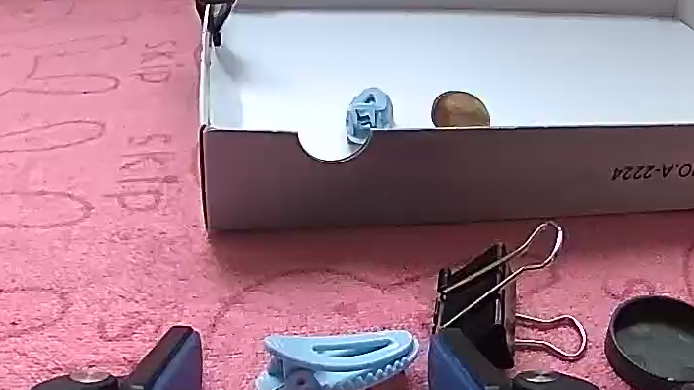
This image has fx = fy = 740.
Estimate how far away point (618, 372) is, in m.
0.170
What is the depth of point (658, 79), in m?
0.340
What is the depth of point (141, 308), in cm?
19.0
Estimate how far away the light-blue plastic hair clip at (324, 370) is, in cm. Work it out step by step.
Physical span ≈ 3.4 cm
Edge pixels: (260, 373), (409, 368)
Apparent span = sqrt((409 - 260)^2 + (373 - 368)^2) = 149 px
Distance from the camera = focal length * physical span / apparent span = 740 * 3.4 / 149 = 16.9 cm
